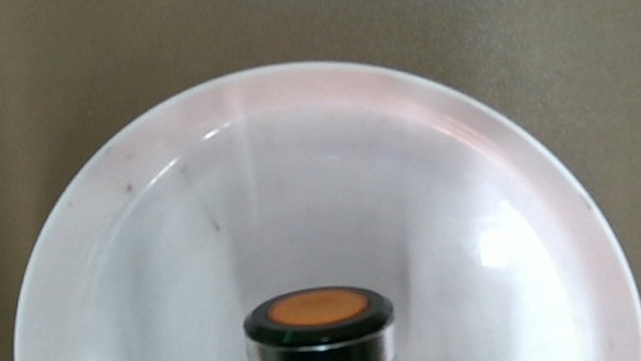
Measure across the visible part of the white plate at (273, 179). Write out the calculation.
Real size ≈ 17.7 cm
Edges: (23, 289), (637, 296)
Size in pixels = √((637 - 23)² + (296 - 289)²) = 614 px
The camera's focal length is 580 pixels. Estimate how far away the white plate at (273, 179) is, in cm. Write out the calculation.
Distance = focal length · real size / size in pixels = 580 · 17.7 / 614 = 16.7 cm
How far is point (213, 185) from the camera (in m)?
0.17
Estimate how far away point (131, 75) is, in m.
0.17
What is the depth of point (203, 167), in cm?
17.0
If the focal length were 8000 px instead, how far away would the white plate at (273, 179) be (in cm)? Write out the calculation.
Distance = focal length · real size / size in pixels = 8000 · 17.7 / 614 = 230.6 cm
